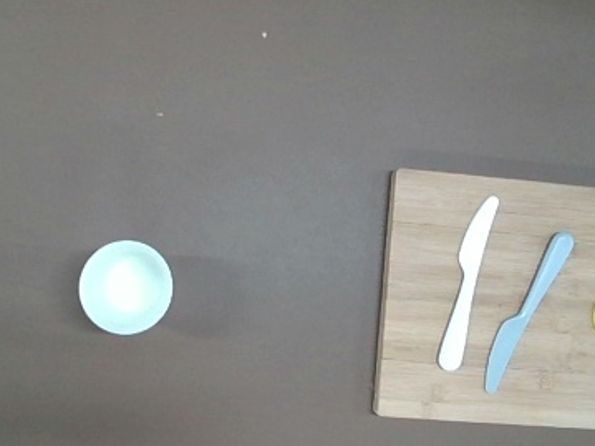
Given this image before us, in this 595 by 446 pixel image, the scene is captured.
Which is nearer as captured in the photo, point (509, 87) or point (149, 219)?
point (149, 219)

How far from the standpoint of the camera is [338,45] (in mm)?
641

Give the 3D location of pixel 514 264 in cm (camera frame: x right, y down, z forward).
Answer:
(21.2, 4.1, 63.9)

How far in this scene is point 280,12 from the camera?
63.6 cm

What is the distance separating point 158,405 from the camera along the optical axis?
588 mm

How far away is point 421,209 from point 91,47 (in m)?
0.350

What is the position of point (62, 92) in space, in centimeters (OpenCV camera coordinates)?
(-22.2, -12.3, 59.9)

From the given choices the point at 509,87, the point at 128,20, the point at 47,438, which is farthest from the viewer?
the point at 509,87

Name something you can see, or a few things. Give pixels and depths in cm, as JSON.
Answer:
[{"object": "wooden cutting board", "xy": [539, 300], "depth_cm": 64.0}]

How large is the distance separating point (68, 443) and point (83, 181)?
245mm

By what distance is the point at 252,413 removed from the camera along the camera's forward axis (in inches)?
23.62

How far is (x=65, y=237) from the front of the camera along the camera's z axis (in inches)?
23.19

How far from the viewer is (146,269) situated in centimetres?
56.0

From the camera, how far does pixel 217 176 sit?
2.014 ft

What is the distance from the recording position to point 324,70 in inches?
25.08

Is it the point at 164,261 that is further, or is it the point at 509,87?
the point at 509,87

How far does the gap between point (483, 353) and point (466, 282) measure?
0.235 feet

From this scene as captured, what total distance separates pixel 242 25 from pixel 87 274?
0.283 meters
